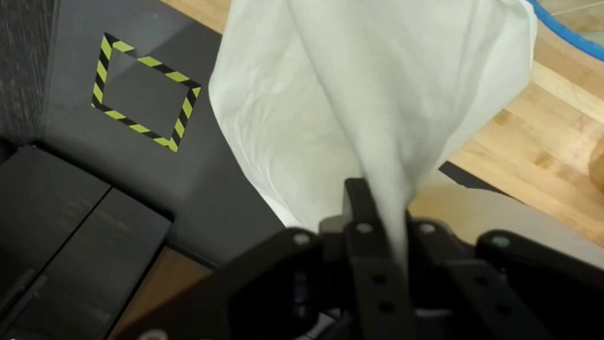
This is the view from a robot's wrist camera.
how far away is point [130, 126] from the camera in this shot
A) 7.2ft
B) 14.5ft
A
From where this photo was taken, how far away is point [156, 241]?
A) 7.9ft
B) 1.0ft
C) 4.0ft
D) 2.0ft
A
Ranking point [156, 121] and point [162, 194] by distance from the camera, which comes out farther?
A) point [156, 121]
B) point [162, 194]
B
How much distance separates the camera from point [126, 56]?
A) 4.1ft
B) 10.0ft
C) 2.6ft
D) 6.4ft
D
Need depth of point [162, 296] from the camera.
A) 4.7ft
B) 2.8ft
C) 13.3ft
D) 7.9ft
D
